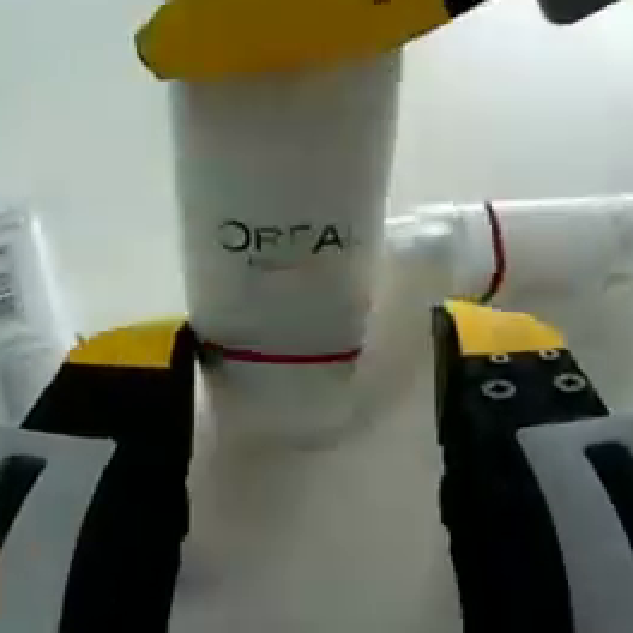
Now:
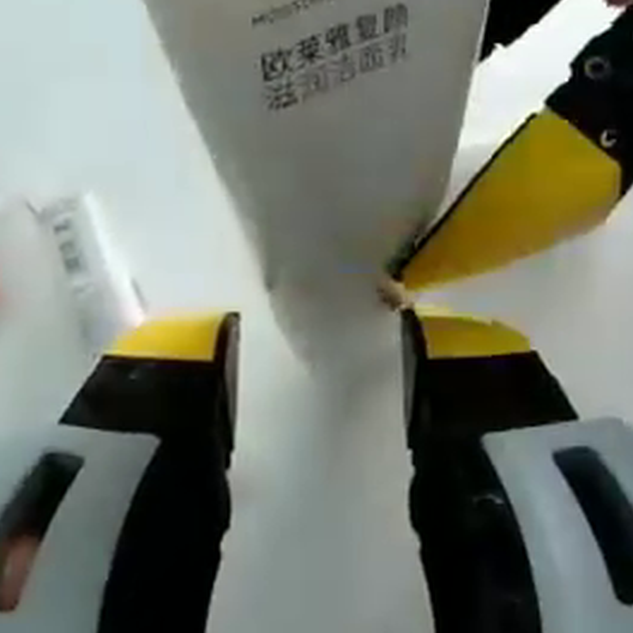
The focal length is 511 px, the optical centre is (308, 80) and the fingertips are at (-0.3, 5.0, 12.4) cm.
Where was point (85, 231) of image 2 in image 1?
[25, 259]
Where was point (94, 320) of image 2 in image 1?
[21, 375]
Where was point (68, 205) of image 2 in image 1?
[12, 218]
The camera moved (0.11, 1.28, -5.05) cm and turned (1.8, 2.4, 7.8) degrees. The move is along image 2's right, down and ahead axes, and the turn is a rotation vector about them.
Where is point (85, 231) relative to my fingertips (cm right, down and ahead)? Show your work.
Same point in image 1: (25, 259)
Lens distortion: too large to triangulate
Depth ≈ 17.4 cm
Right of the camera ≈ -8.5 cm
Down from the camera ≈ 5.7 cm
Offset = (right, down, depth) - fingertips = (-8.5, 5.7, 17.4) - (-0.3, 5.0, 12.4) = (-8.2, 0.7, 5.0) cm
Between the fingers? no
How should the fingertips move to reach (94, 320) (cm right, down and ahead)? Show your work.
Same point in image 1: (21, 375)
Lens distortion: too large to triangulate
Depth ≈ 15.5 cm
Right of the camera ≈ -7.6 cm
Down from the camera ≈ 8.5 cm
Offset = (right, down, depth) - fingertips = (-7.6, 8.5, 15.5) - (-0.3, 5.0, 12.4) = (-7.3, 3.5, 3.1) cm
Between the fingers? no
